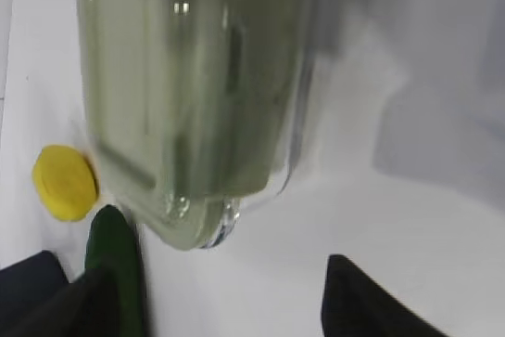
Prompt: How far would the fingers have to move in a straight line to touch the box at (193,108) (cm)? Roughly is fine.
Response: 5

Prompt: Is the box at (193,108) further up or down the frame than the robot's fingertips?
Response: up

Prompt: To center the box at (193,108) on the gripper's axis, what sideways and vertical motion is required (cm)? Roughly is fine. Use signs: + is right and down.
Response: [-1, -4]

